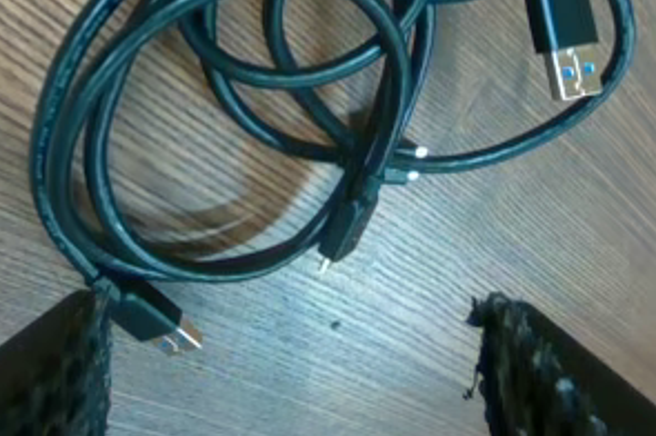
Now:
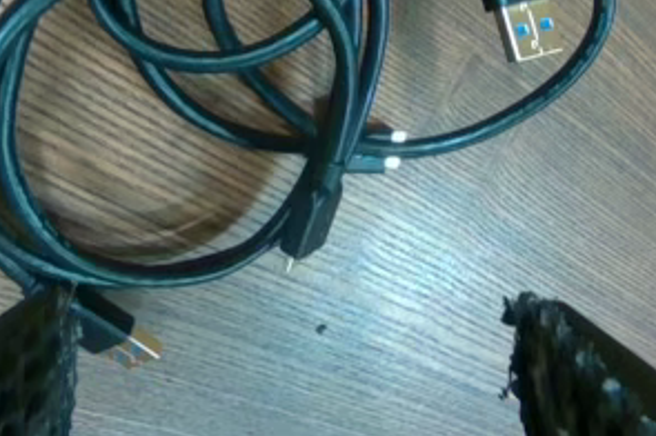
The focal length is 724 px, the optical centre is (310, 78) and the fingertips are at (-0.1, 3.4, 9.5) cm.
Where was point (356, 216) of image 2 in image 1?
[376, 223]
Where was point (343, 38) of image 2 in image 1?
[401, 67]
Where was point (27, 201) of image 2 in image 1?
[111, 204]
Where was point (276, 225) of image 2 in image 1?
[314, 230]
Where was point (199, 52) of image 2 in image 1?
[261, 67]
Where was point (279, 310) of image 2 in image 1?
[300, 306]
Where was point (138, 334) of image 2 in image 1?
[184, 325]
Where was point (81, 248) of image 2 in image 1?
[144, 243]
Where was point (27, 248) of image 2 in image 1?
[100, 242]
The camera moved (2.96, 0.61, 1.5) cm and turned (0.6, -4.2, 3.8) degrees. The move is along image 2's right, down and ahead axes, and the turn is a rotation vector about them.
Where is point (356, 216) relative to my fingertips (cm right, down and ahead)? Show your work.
Match in image 1: (376, 223)
Lens distortion: small
Without the rotation = (376, 223) rotated by (-0.6, 4.2, -3.8) degrees = (440, 226)
Disparity in x = 440 - 356 = 84 px
Pixels from centre = 440 - 310 = 130 px
Depth = (focal length × move right - pixels from centre × move ahead) / disparity = (724 × 2.96 - 130 × 1.5) / 84 = (2143.04 - 195) / 84 = 1948.04 / 84 = 23.2 cm
Right of the camera = (x - centre x) × depth / focal length = (356 - 310) × 23.2 / 724 = 1.5 cm
Down from the camera = (y - centre y) × depth / focal length = (216 - 78) × 23.2 / 724 = 4.4 cm
From the fingertips = (right, down, depth) - fingertips = (1.5, 4.4, 23.2) - (-0.1, 3.4, 9.5) = (1.6, 1.0, 13.7) cm
Between the fingers? no
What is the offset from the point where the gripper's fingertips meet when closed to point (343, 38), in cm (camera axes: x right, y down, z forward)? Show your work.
Match in image 1: (401, 67)
Lens distortion: small
Without the rotation = (401, 67) rotated by (-0.6, 4.2, -3.8) degrees = (455, 67)
Disparity in x = 455 - 343 = 112 px
Pixels from centre = 455 - 310 = 145 px
Depth = (focal length × move right - pixels from centre × move ahead) / disparity = (724 × 2.96 - 145 × 1.5) / 112 = (2143.04 - 217.5) / 112 = 1925.54 / 112 = 17.2 cm
Right of the camera = (x - centre x) × depth / focal length = (343 - 310) × 17.2 / 724 = 0.8 cm
Down from the camera = (y - centre y) × depth / focal length = (38 - 78) × 17.2 / 724 = -1.0 cm
From the fingertips = (right, down, depth) - fingertips = (0.8, -1.0, 17.2) - (-0.1, 3.4, 9.5) = (0.9, -4.4, 7.7) cm
Between the fingers? no
